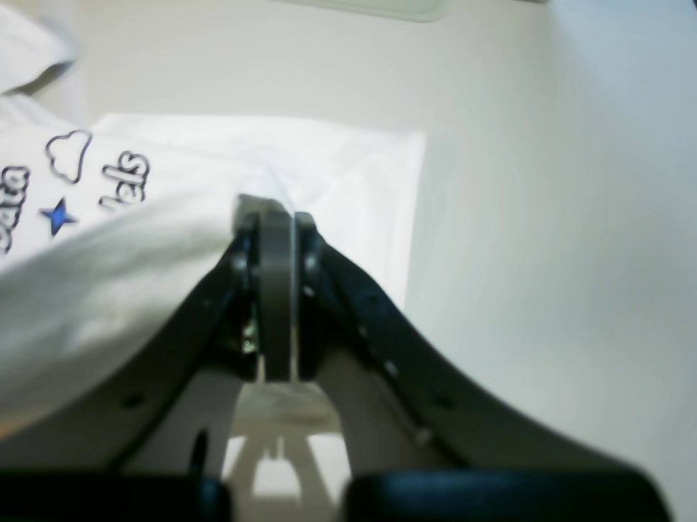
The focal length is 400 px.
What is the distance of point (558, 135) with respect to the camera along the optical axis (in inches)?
14.49

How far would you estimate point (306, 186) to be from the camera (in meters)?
0.32

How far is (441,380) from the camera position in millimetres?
64

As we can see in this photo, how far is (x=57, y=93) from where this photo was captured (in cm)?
32.6

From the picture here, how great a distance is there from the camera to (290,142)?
0.33 metres

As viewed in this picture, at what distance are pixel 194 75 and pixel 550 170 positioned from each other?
12.74 inches

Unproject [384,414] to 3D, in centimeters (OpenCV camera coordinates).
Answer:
(0.6, 2.5, 6.5)

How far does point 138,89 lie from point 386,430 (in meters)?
0.38

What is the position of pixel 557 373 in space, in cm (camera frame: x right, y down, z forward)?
(14.4, 7.8, 29.0)

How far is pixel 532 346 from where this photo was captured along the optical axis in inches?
11.61

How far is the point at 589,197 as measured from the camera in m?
0.35

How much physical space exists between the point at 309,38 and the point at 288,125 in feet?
0.36

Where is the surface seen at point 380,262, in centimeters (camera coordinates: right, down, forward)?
(2.3, 0.1, 30.1)

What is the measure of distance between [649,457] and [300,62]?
1.336ft

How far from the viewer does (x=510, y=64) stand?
395 millimetres

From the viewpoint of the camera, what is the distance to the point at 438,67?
1.261 feet

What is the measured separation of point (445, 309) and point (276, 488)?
16.7 cm

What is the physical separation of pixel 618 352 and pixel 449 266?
0.429 feet
